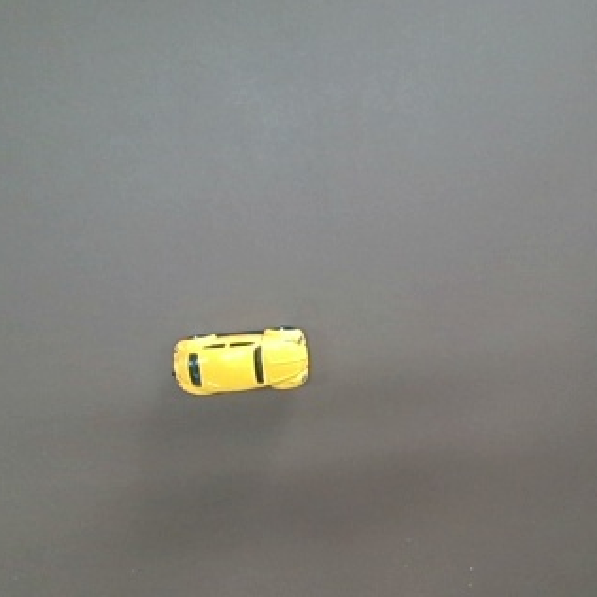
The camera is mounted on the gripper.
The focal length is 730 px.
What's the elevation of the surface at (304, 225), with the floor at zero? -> 0.0 centimeters
